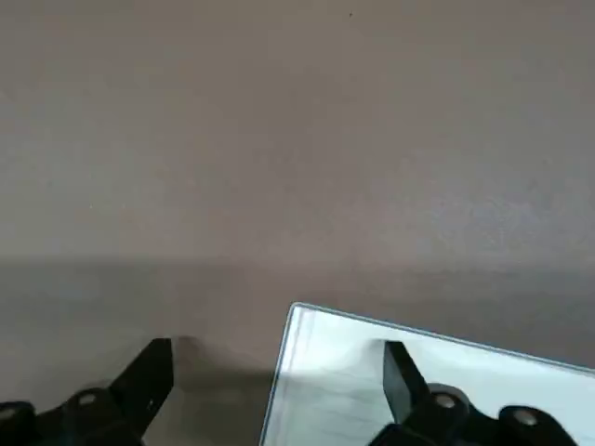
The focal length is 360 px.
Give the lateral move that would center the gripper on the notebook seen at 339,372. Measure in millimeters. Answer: right 25
